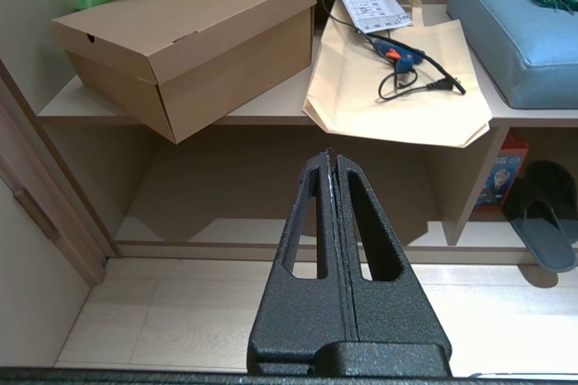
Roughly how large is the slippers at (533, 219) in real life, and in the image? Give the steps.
True size ≈ 21.9 cm
Edge pixels: (512, 188), (569, 270)
Size in pixels = √((569 - 512)² + (270 - 188)²) = 100 px
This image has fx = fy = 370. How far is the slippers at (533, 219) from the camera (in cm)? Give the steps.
Depth = focal length × true size / size in pixels = 370 × 21.9 / 100 = 81.0 cm
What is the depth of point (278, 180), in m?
1.01
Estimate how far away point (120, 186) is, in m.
0.92
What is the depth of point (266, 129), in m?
1.16
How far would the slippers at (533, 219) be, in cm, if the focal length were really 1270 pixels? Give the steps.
Depth = focal length × true size / size in pixels = 1270 × 21.9 / 100 = 278.1 cm
